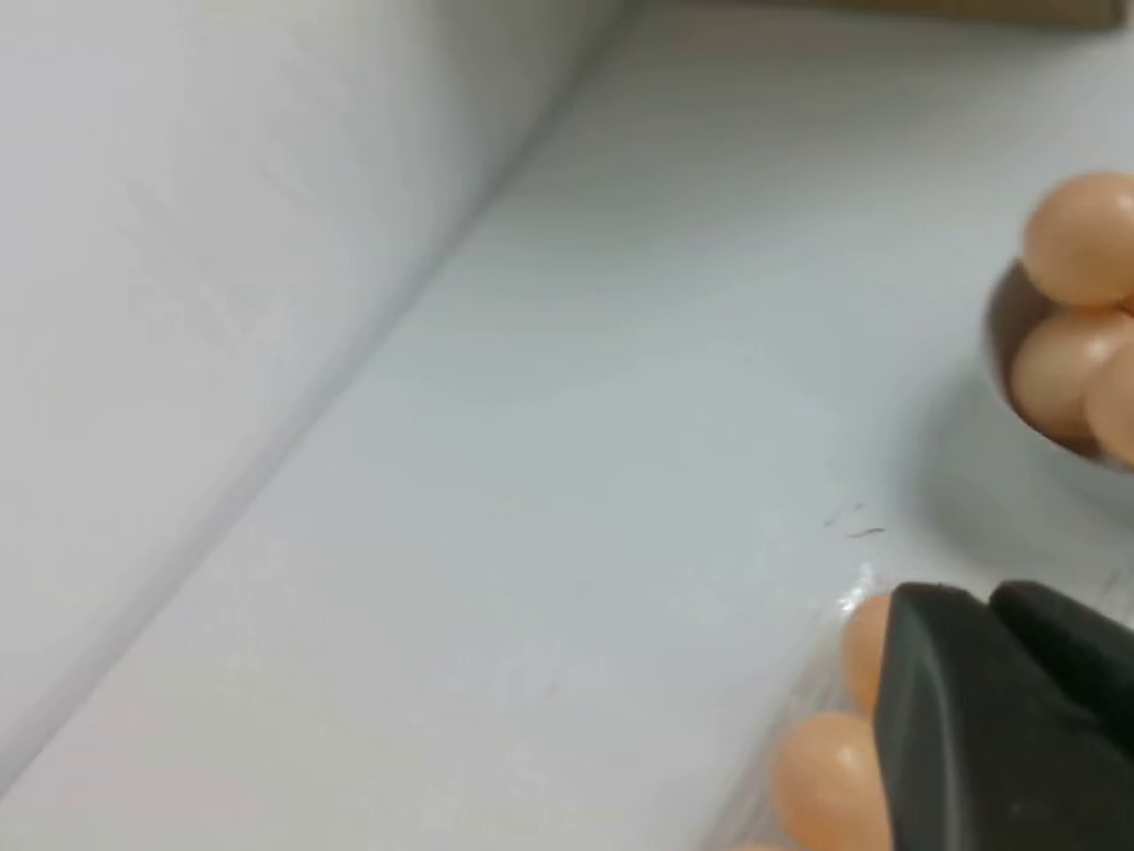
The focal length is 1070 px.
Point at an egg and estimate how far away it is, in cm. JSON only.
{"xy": [1076, 256], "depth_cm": 36.6}
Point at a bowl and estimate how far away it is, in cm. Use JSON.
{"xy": [1017, 305], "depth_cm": 40.1}
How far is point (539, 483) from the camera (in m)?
0.539
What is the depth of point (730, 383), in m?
0.518
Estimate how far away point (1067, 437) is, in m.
0.382
